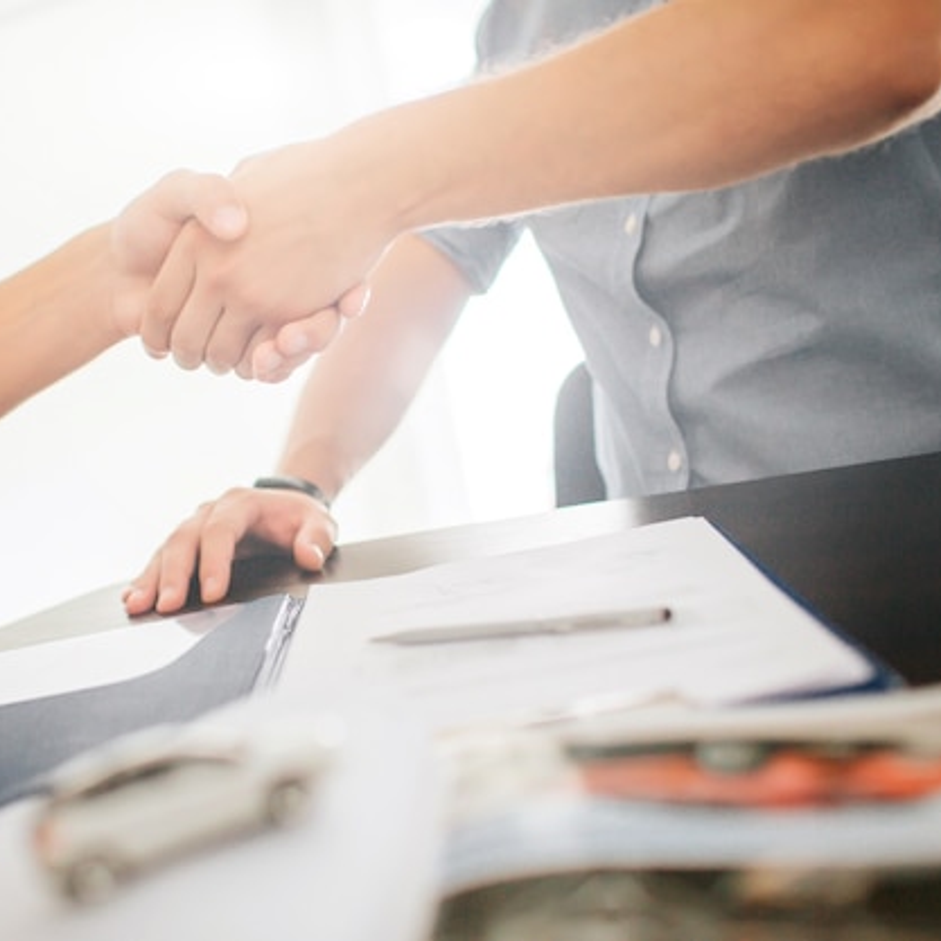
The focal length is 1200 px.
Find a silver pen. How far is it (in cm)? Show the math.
Pixel: (533, 626)
Endpoints: (373, 639), (671, 614)
Size in the image = √((671 − 373)² + (639 − 614)²) = 299 px
True size ≈ 12.9 cm
Distance from the camera = focal length × true size / size in the image = 1200 × 12.9 / 299 = 51.8 cm
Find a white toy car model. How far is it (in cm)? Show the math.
Pixel: (174, 797)
Endpoints: (34, 847), (341, 736)
Size in the image = √((341 − 34)² + (847 − 736)²) = 326 px
True size ≈ 9.8 cm
Distance from the camera = focal length × true size / size in the image = 1200 × 9.8 / 326 = 36.1 cm
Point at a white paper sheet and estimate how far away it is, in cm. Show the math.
Pixel: (578, 666)
Endpoints: (294, 639), (854, 648)
Size in the image = √((854 − 294)² + (648 − 639)²) = 560 px
True size ≈ 24.2 cm
Distance from the camera = focal length × true size / size in the image = 1200 × 24.2 / 560 = 51.9 cm
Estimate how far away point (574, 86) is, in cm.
72.9
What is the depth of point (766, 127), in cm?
70.2
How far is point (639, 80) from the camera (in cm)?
71.3
